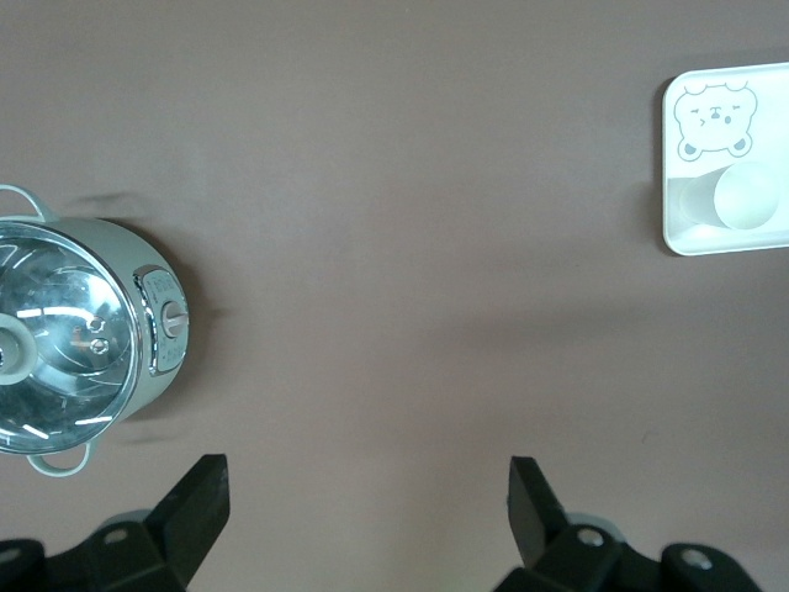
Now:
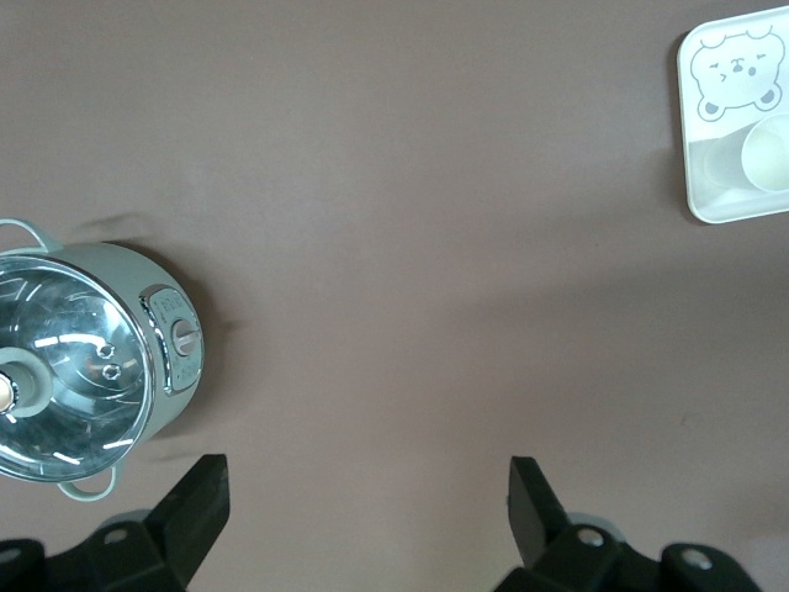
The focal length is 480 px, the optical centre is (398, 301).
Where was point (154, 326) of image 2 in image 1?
[146, 305]
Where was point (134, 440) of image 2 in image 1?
[114, 418]
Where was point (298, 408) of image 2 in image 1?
[277, 400]
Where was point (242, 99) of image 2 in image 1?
[251, 93]
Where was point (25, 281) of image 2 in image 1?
[15, 249]
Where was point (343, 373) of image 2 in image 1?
[325, 368]
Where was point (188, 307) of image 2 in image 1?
[178, 290]
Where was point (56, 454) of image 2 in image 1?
[25, 427]
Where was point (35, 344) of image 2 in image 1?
[17, 314]
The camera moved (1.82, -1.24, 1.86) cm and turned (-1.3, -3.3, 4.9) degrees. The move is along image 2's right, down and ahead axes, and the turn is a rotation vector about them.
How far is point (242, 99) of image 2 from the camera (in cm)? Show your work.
Match in image 1: (251, 93)
Lens distortion: small
Corrected for the turn = (251, 93) rotated by (1.3, 3.3, -4.9) degrees = (262, 96)
Shift in x = 262 - 242 = 20 px
Pixels from centre = 262 - 398 = -136 px
Depth = (focal length · move right - pixels from centre · move ahead) / shift = (480 · 1.82 - (-136) · 1.86) / 20 = (873.6 - (-252.96)) / 20 = 1126.56 / 20 = 56.3 cm
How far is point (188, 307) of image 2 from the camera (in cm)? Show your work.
Match in image 1: (178, 290)
Lens distortion: small
Corrected for the turn = (178, 290) rotated by (1.3, 3.3, -4.9) degrees = (210, 297)
Shift in x = 210 - 188 = 22 px
Pixels from centre = 210 - 398 = -188 px
Depth = (focal length · move right - pixels from centre · move ahead) / shift = (480 · 1.82 - (-188) · 1.86) / 22 = (873.6 - (-349.68)) / 22 = 1223.28 / 22 = 55.6 cm
